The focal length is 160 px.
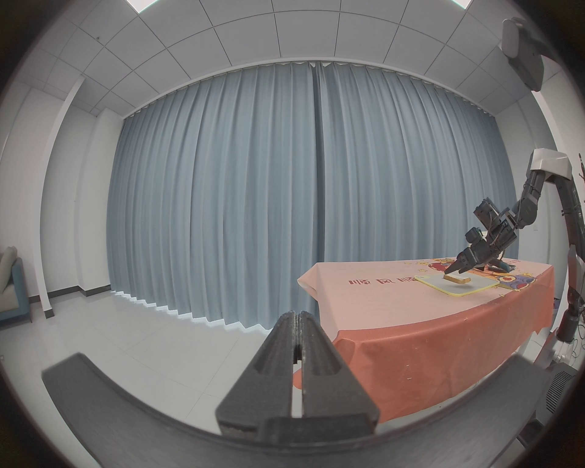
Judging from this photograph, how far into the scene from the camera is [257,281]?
4.454 ft

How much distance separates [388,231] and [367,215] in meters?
0.234

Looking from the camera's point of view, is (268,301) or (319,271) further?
(268,301)

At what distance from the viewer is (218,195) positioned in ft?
4.437

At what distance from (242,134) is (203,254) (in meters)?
1.184

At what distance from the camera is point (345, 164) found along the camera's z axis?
48.96 inches

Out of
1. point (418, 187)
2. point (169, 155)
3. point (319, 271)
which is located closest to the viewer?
point (319, 271)

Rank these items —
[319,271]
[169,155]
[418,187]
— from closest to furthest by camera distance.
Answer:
[319,271] → [418,187] → [169,155]

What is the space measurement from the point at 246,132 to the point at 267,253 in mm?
1119

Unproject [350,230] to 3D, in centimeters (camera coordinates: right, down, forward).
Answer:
(46.0, -2.1, 122.5)

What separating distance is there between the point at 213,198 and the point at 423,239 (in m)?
1.964

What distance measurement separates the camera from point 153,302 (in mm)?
1441

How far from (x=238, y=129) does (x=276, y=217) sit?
0.956 meters

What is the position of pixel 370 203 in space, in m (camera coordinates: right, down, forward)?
(0.648, -0.239, 1.222)

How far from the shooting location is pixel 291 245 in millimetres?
1264

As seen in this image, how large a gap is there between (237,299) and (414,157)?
7.071 feet

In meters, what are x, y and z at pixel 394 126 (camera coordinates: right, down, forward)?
(0.986, -1.025, 1.192)

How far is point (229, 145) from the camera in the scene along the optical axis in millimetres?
1301

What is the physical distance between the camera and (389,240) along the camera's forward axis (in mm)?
1215

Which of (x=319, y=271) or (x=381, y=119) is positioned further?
(x=381, y=119)

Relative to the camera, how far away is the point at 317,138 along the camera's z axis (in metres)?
1.257

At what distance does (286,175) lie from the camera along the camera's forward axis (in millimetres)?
1261
